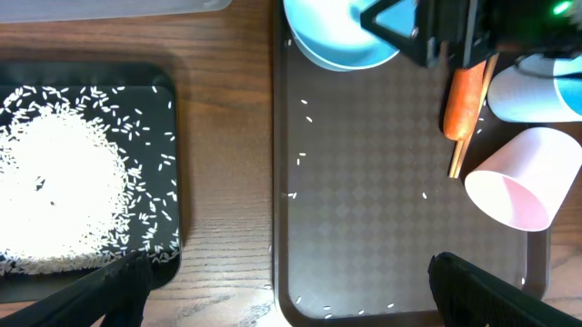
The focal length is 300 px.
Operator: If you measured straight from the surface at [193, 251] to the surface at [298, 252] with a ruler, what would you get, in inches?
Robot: ~4.0 in.
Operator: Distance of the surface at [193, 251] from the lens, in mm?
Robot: ~281 mm.
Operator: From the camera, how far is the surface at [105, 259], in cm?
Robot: ~26.6 cm.
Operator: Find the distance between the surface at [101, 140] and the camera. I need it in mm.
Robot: ~264 mm.
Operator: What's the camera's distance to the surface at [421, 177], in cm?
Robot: ~31.0 cm.
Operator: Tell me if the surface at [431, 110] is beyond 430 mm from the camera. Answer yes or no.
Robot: No.
